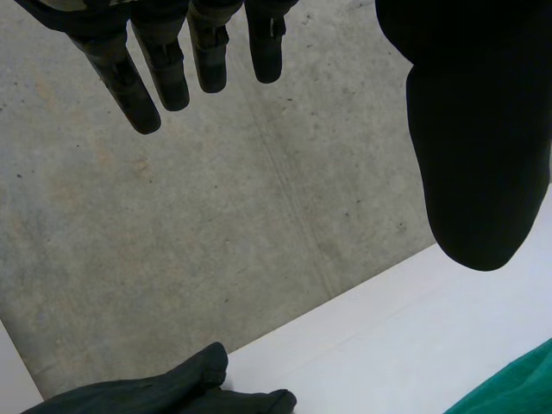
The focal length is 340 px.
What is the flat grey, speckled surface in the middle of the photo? A concrete floor
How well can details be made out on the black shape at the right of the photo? It is so dark that it looks almost like a silhouette, with very little detail visible.
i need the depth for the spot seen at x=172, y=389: About 412mm.
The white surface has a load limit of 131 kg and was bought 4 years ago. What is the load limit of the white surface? 131 kg
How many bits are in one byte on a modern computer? Eight
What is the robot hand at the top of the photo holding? Nothing
